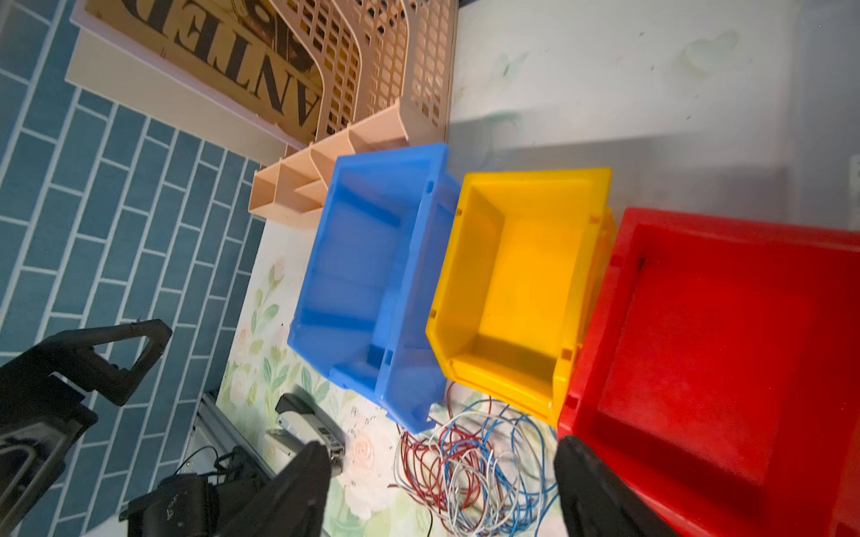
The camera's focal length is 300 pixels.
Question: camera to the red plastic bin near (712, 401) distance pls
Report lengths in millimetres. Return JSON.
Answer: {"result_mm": 213}

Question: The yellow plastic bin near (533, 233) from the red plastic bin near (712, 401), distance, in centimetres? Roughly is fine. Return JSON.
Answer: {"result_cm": 18}

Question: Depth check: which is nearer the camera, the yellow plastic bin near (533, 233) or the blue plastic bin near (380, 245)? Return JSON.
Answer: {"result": "yellow plastic bin"}

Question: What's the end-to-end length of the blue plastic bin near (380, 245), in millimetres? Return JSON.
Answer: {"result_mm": 240}

